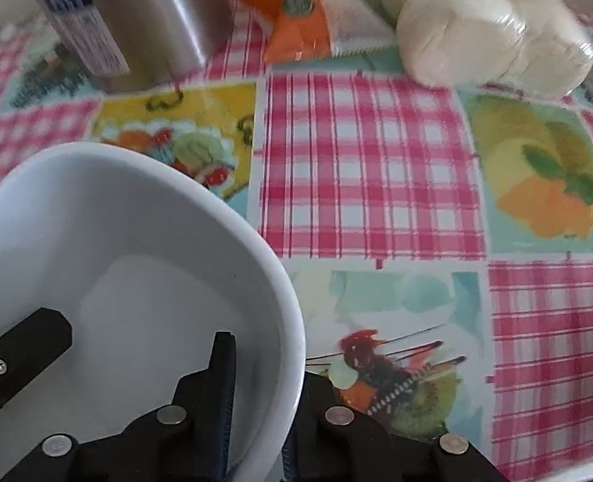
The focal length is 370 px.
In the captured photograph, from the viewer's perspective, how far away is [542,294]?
0.17 meters

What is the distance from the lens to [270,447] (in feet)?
0.25

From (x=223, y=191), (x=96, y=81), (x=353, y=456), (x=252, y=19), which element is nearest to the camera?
(x=353, y=456)

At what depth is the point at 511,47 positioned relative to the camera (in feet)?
0.58

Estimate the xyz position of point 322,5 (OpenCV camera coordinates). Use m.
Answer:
(0.021, -0.145, 0.198)

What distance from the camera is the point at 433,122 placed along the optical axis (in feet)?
0.69

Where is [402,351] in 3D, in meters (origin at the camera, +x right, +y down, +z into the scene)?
(0.051, 0.052, 0.168)

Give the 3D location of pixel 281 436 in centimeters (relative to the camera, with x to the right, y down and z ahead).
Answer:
(-0.2, 4.4, 7.7)

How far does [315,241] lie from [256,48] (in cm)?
15.1

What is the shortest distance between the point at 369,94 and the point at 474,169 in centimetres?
7.8

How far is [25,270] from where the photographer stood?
11.5 centimetres

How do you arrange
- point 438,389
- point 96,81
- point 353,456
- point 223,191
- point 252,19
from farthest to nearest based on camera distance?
point 252,19
point 96,81
point 223,191
point 438,389
point 353,456

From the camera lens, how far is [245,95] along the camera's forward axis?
222mm

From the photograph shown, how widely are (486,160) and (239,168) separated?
0.15 metres

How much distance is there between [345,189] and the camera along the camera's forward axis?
19.6 centimetres

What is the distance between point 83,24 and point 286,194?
0.16 metres

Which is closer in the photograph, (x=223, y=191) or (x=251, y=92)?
(x=223, y=191)

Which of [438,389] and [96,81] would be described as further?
[96,81]

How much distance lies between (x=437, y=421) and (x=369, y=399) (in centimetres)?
3.7

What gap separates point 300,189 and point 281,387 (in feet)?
0.43

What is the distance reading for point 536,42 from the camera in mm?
171

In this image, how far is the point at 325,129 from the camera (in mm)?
209
